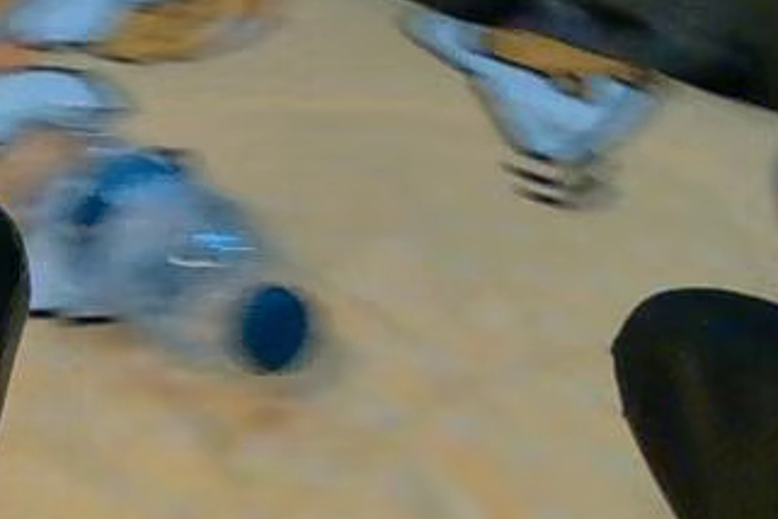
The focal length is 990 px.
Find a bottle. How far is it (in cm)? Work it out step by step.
Position in the image: (132, 241)
Endpoints: (153, 335), (202, 182)
Size in pixels = √((202 − 153)² + (335 − 182)²) = 161 px
Physical size ≈ 6.1 cm
Depth = focal length × physical size ÷ size in pixels = 990 × 6.1 ÷ 161 = 37.5 cm
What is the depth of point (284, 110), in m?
0.51
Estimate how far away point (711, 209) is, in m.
0.41
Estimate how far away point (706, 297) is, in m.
0.10
